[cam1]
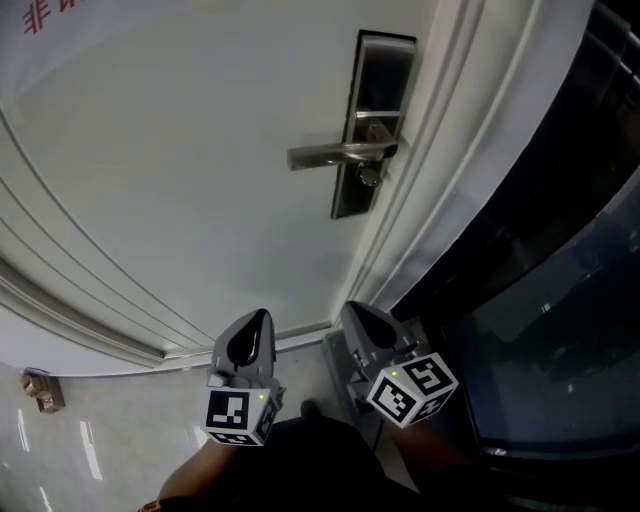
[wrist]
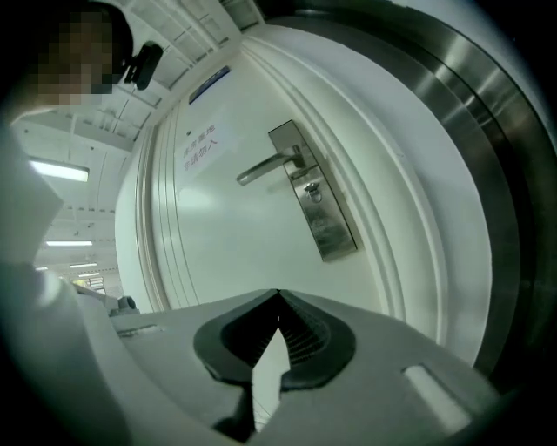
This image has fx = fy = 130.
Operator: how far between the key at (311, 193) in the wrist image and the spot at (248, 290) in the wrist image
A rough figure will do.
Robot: 25 centimetres
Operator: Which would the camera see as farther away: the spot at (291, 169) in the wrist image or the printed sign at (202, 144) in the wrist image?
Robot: the printed sign at (202, 144) in the wrist image
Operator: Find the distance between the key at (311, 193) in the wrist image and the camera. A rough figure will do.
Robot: 24 centimetres
